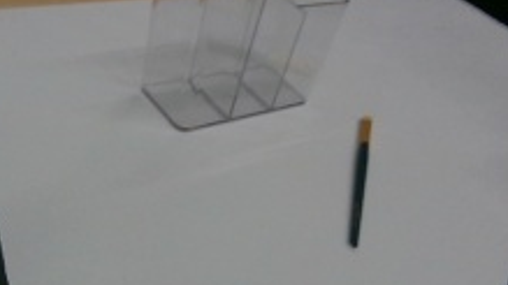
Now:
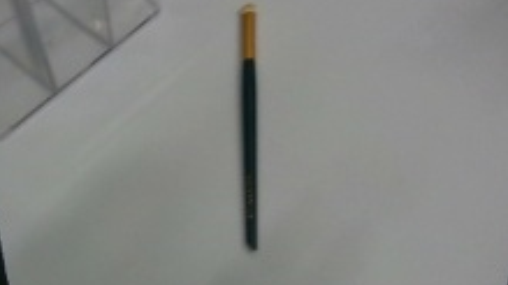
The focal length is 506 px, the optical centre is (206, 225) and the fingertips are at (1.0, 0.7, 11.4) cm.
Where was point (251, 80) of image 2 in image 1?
[365, 154]
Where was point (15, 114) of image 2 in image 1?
[198, 121]
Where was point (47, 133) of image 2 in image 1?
[213, 142]
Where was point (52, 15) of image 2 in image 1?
[235, 83]
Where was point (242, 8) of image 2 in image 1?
[362, 117]
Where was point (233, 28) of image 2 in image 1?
[354, 126]
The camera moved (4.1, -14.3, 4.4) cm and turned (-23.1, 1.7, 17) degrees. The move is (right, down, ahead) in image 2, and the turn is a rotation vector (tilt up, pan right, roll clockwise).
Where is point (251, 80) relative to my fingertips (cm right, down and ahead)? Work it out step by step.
Match in image 1: (365, 154)
Lens distortion: small
With the camera's turn undone = (365, 154) rotated by (23.1, -1.7, -17) degrees = (309, -128)
Disparity in y = -128 − 80 = -208 px
Pixels from centre = -128 − 225 = -353 px
Depth = (focal length × move down − pixels from centre × move ahead) ÷ disparity = (506 × (-14.3) − (-353) × 4.4) ÷ (-208) = (-7235.8 − (-1553.2)) ÷ (-208) = -5682.6 ÷ (-208) = 27.3 cm
Right of the camera = (x − centre x) × depth ÷ focal length = (251 − 206) × 27.3 ÷ 506 = 2.4 cm
Down from the camera = (y − centre y) × depth ÷ focal length = (80 − 225) × 27.3 ÷ 506 = -7.8 cm
Offset = (right, down, depth) − fingertips = (2.4, -7.8, 27.3) − (1.0, 0.7, 11.4) = (1.4, -8.5, 15.9) cm
Between the fingers? no
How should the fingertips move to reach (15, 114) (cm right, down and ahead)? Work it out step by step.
Match in image 1: (198, 121)
Lens distortion: small
With the camera's turn undone = (198, 121) rotated by (23.1, -1.7, -17) degrees = (110, -111)
Disparity in y = -111 − 114 = -225 px
Pixels from centre = -111 − 225 = -336 px
Depth = (focal length × move down − pixels from centre × move ahead) ÷ disparity = (506 × (-14.3) − (-336) × 4.4) ÷ (-225) = (-7235.8 − (-1478.4)) ÷ (-225) = -5757.4 ÷ (-225) = 25.6 cm
Right of the camera = (x − centre x) × depth ÷ focal length = (15 − 206) × 25.6 ÷ 506 = -9.7 cm
Down from the camera = (y − centre y) × depth ÷ focal length = (114 − 225) × 25.6 ÷ 506 = -5.6 cm
Offset = (right, down, depth) − fingertips = (-9.7, -5.6, 25.6) − (1.0, 0.7, 11.4) = (-10.7, -6.3, 14.2) cm
Between the fingers? no
